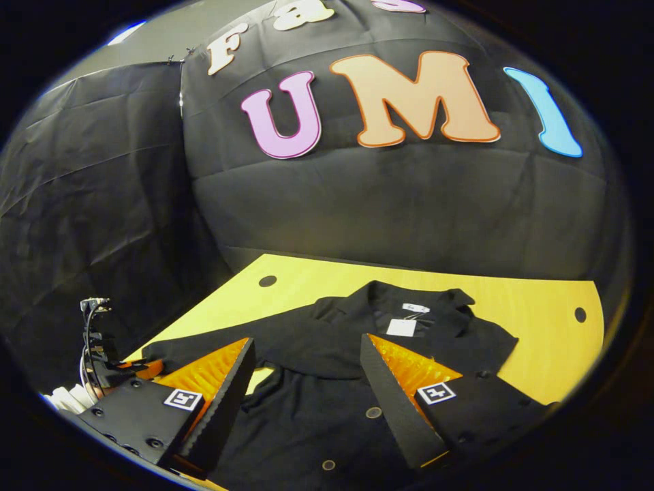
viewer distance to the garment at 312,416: 8.1 inches
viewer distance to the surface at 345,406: 8.6 inches
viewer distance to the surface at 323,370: 11.3 inches
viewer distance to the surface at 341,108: 18.6 inches
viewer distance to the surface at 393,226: 22.0 inches
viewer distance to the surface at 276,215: 28.9 inches
